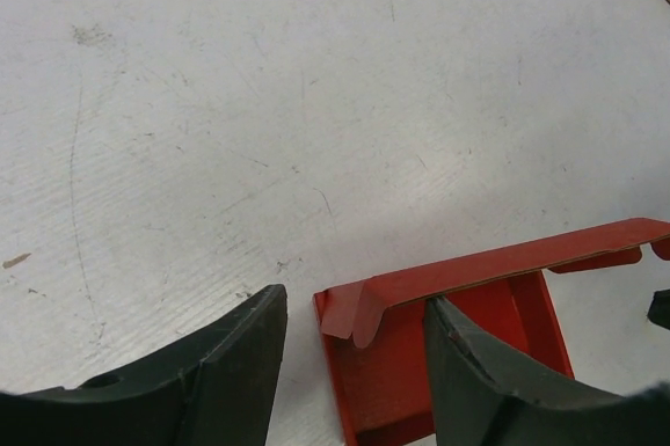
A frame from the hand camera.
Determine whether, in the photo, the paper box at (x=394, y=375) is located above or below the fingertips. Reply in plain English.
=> In the photo, the paper box at (x=394, y=375) is below the fingertips.
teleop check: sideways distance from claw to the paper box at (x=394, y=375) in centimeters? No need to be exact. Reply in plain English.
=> To be in line with the paper box at (x=394, y=375), the fingertips should slide 2 centimeters to the right.
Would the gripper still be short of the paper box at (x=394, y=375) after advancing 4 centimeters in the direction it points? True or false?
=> false
